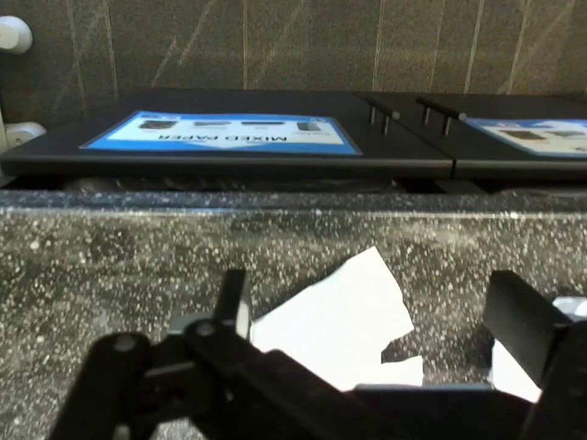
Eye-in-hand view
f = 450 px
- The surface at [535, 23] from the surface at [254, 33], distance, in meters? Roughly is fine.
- Somewhere around 0.65 meters.
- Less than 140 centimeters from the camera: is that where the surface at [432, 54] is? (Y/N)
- Y
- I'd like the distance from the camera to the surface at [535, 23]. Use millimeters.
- Around 1061 millimeters.
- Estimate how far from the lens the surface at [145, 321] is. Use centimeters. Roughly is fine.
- It's 30 centimeters away.
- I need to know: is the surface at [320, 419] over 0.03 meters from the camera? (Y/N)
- Y
